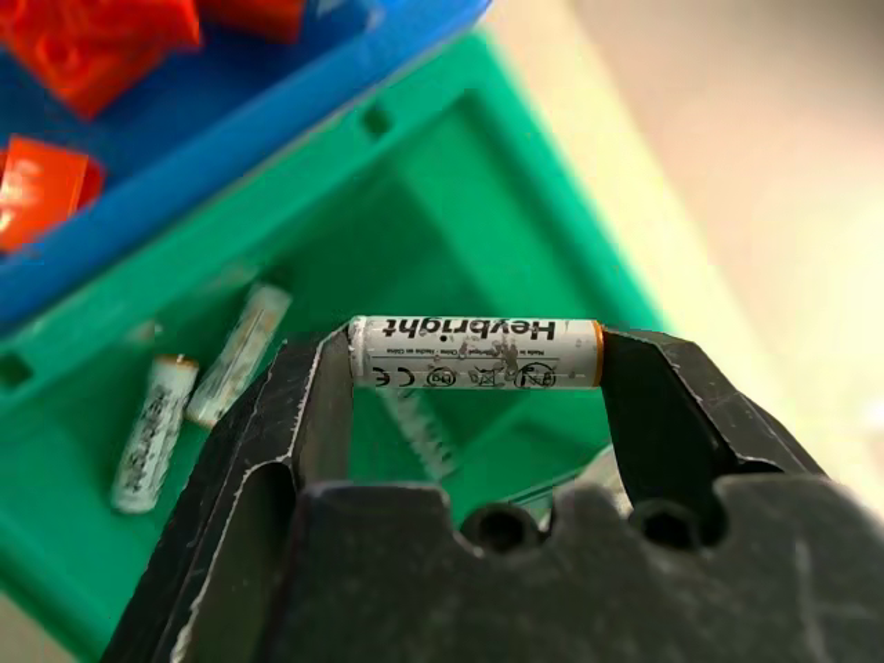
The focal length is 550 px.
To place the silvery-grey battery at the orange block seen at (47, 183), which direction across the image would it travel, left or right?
Left.
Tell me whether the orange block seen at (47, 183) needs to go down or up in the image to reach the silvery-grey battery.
Down.
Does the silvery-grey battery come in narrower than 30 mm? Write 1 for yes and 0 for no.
1
